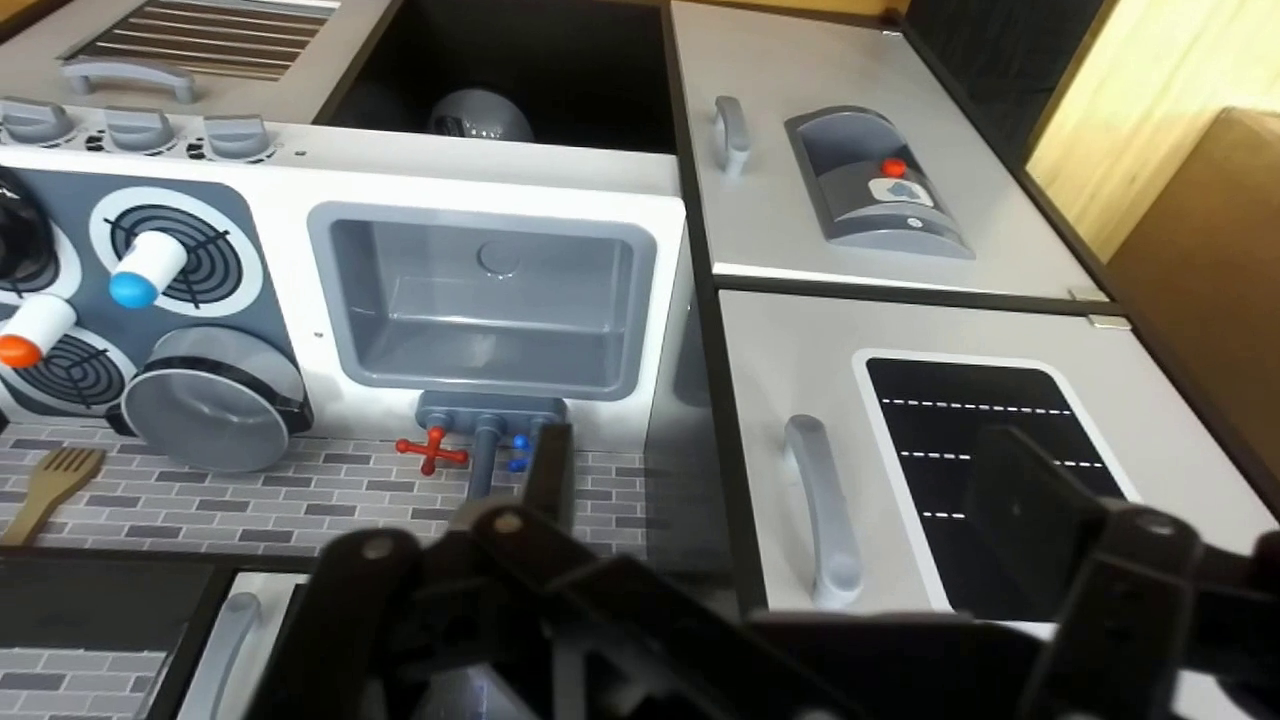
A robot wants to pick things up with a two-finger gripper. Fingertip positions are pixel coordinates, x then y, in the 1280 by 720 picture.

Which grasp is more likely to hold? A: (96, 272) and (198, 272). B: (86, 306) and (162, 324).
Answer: A

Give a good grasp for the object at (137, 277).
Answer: [[107, 248], [185, 288]]

